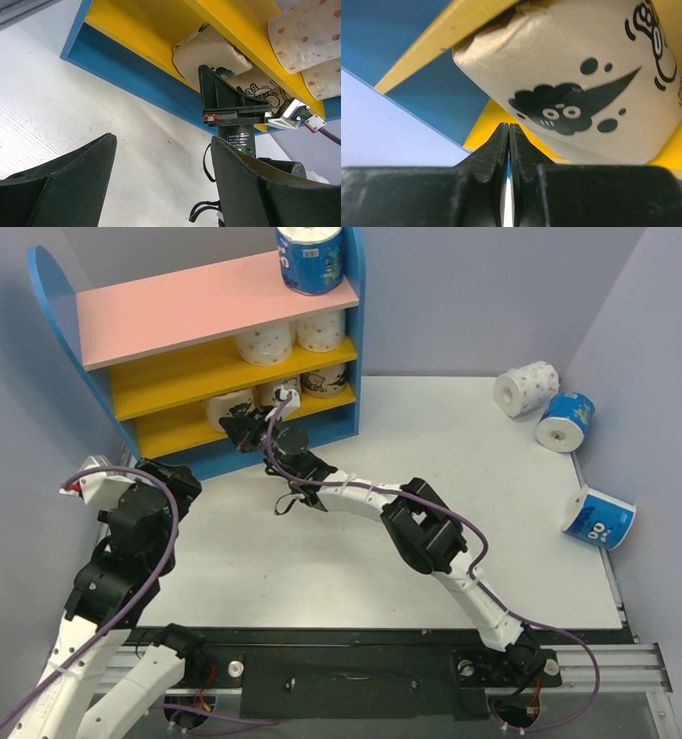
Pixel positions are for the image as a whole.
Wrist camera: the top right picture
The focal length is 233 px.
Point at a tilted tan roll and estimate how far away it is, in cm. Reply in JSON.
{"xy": [588, 77], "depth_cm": 9.7}
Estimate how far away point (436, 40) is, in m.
0.116
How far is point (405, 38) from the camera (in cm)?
29.5
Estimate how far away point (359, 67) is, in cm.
25.9
